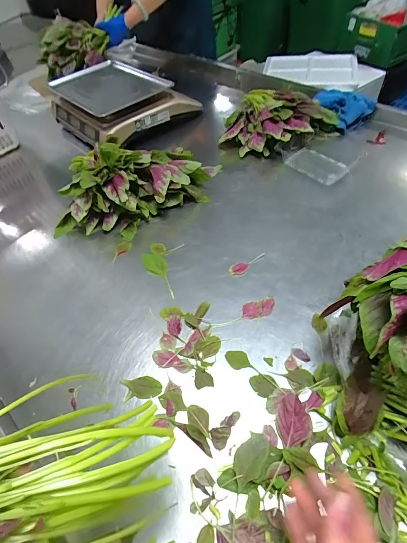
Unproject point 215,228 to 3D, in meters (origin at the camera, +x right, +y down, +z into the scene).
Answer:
(0.025, -0.092, 0.666)

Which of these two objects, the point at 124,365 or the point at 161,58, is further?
the point at 161,58

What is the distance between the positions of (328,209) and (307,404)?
1.389 ft

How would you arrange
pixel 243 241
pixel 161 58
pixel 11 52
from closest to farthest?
pixel 243 241 → pixel 161 58 → pixel 11 52

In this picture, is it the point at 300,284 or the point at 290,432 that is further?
the point at 300,284

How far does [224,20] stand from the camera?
2054mm

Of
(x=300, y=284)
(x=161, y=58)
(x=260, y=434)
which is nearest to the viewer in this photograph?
(x=260, y=434)

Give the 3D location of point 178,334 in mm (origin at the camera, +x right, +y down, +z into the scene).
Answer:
(-41, 102, 510)

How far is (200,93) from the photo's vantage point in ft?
3.68

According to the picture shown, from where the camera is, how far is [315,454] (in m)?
0.39

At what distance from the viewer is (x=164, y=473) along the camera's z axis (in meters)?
0.40

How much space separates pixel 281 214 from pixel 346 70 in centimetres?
173.1

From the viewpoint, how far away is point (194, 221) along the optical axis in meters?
0.69

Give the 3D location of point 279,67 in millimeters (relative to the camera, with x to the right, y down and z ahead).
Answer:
(492, -1318, 2023)

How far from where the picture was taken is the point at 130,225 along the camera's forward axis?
678mm

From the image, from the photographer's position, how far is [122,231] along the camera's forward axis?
0.67 meters

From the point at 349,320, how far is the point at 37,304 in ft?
1.76

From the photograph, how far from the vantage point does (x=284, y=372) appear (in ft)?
1.53

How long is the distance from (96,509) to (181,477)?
6.99 inches

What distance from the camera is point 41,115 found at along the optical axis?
3.367 feet

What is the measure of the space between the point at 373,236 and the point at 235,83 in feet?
2.63

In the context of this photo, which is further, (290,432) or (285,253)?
(285,253)

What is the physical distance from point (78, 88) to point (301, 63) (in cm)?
165.8
